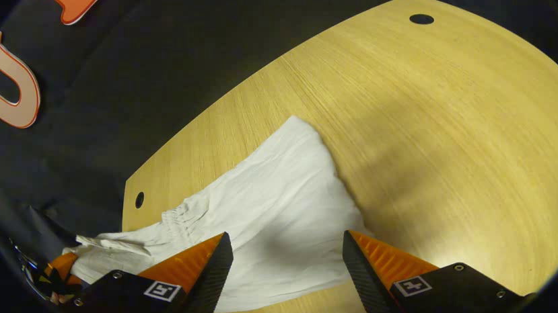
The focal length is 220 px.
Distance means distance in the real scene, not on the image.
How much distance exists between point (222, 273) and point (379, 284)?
93 mm

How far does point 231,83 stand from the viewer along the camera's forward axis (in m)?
0.488

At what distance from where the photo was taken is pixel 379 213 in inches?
8.54

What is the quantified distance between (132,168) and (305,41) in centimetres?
67.6

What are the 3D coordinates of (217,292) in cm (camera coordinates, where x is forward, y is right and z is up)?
(9.7, -3.6, -9.0)

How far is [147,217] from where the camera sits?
0.477m

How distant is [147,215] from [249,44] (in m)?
0.543

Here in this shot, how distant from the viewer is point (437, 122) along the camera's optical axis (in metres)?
0.216

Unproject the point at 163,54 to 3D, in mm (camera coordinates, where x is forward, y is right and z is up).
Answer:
(345, -237, 232)

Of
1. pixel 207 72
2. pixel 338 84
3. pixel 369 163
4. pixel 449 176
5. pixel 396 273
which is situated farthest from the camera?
pixel 207 72

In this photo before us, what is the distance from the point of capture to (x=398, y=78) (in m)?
0.272

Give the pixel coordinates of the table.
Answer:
[455, 119]

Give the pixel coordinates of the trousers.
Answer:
[280, 227]

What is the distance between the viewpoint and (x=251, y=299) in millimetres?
213

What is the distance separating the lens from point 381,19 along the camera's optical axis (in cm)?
34.8

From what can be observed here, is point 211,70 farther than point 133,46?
Yes

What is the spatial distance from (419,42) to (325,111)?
237 millimetres

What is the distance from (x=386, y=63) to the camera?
0.297m

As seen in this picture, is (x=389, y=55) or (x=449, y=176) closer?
(x=449, y=176)
